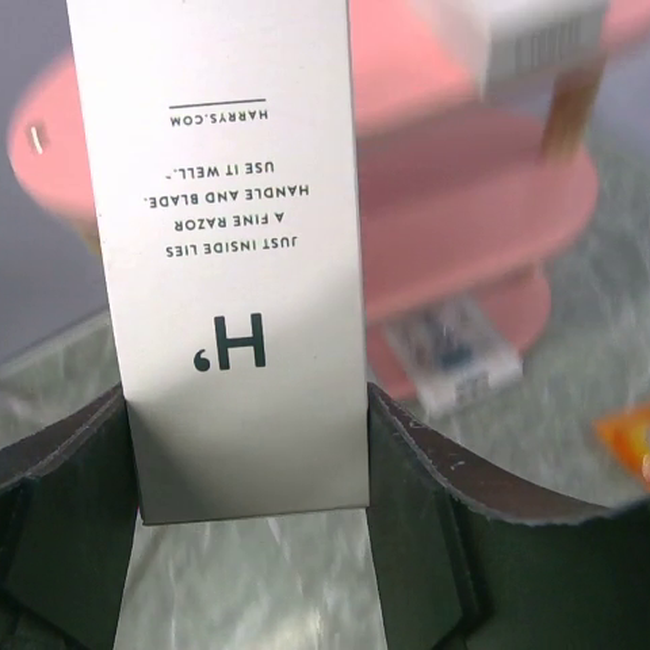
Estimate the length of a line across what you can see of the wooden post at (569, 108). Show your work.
Actual span ≈ 3.3 cm
Edges: (551, 103), (591, 115)
Span in pixels = √((591 - 551)² + (115 - 103)²) = 42 px
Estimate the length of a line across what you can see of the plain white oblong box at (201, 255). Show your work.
Actual span ≈ 5.3 cm
Edges: (105, 262), (358, 244)
Span in pixels = √((358 - 105)² + (262 - 244)²) = 254 px
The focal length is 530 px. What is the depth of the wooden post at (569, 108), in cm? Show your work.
Distance from the camera = focal length · actual span / span in pixels = 530 · 3.3 / 42 = 41.6 cm
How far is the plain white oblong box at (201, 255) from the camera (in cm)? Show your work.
Distance from the camera = focal length · actual span / span in pixels = 530 · 5.3 / 254 = 11.1 cm
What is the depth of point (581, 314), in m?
0.568
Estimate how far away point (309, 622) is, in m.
0.466
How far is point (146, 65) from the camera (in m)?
0.103
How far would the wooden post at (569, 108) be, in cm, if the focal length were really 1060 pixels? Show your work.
Distance from the camera = focal length · actual span / span in pixels = 1060 · 3.3 / 42 = 83.3 cm
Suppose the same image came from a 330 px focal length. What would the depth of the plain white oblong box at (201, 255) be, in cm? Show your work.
Distance from the camera = focal length · actual span / span in pixels = 330 · 5.3 / 254 = 6.9 cm
